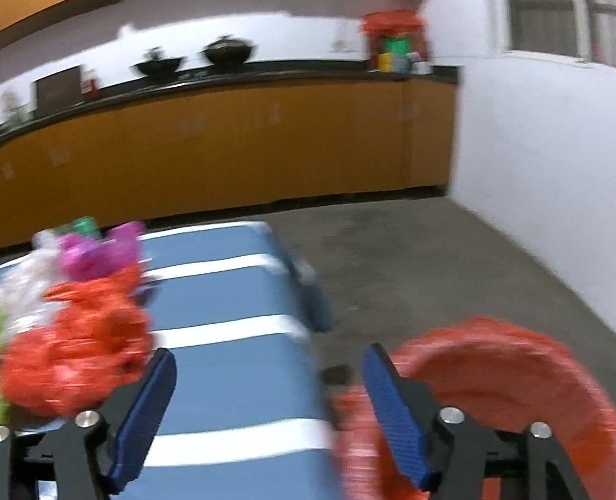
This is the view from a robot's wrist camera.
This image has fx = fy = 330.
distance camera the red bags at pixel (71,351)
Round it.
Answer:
about 0.2 metres
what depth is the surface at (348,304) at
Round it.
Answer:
about 1.2 metres
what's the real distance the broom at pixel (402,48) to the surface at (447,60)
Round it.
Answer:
not in view
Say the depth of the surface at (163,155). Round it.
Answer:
about 1.5 metres
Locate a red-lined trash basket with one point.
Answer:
(512,422)
